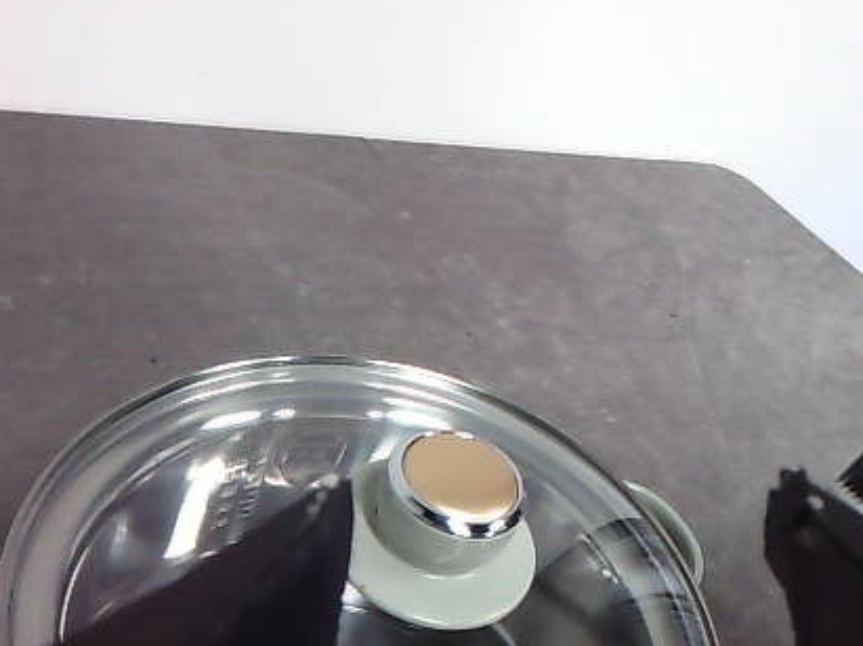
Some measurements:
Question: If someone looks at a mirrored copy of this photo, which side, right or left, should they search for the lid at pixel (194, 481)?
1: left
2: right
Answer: 2

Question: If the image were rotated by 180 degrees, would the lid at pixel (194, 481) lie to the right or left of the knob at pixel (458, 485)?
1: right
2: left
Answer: 1

